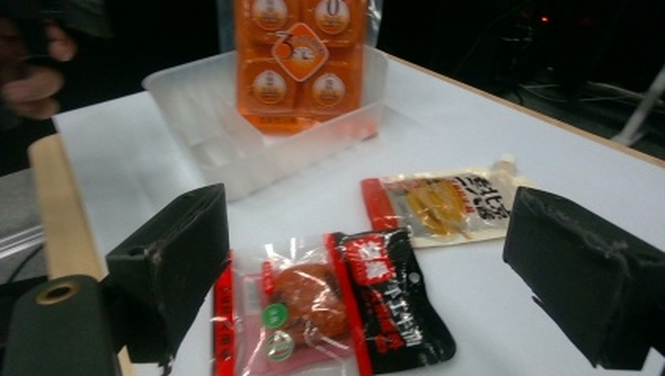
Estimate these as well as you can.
How far does the point at (515, 43) sit from the point at (617, 306)? Use mm. Roughly is fine.
Answer:
1915 mm
Less than 700 mm between the lens and the point at (526, 49)?
Answer:
nope
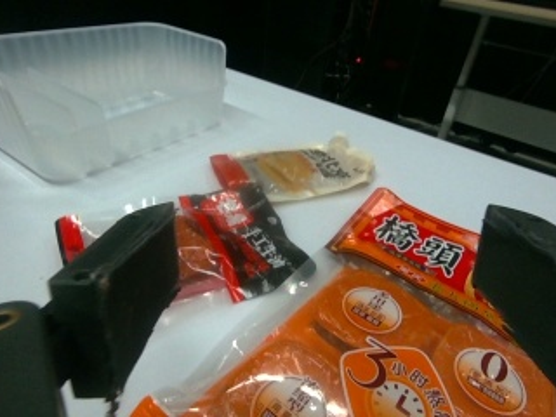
How far does the point at (530, 258) sit from the point at (358, 42)? Use mm. Roughly is fine.
Answer:
2197 mm
Less than 50 mm between the lens and the point at (530, 258)?
Answer:
nope
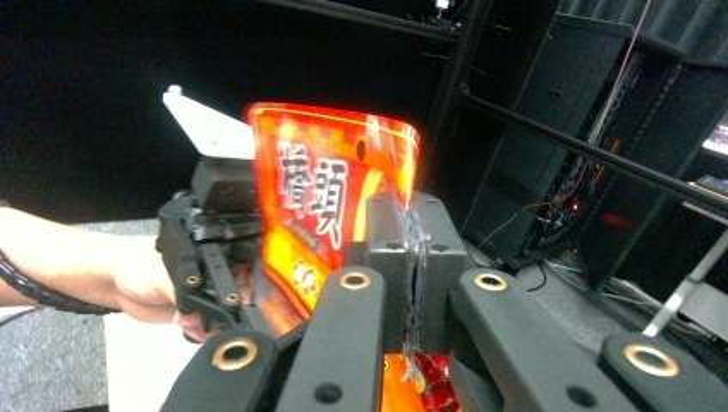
How far does the point at (567, 187) sit from the point at (641, 199)? Use mm. Roughly is fine.
Answer:
376 mm
Less than 690 mm between the lens and the point at (641, 199)?
Answer:
nope
